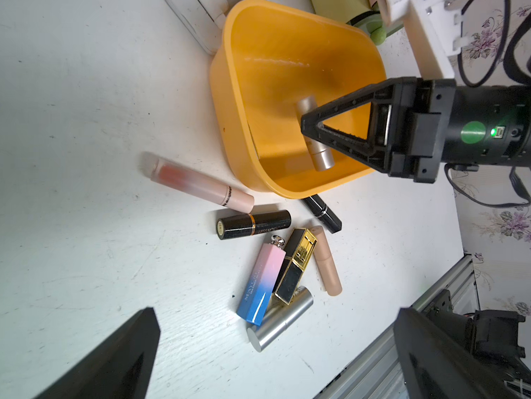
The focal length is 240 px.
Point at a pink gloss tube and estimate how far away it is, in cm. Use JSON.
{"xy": [178, 177], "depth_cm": 19.6}
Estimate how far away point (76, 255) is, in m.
0.164
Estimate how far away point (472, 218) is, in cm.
67.2
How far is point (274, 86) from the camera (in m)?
0.281
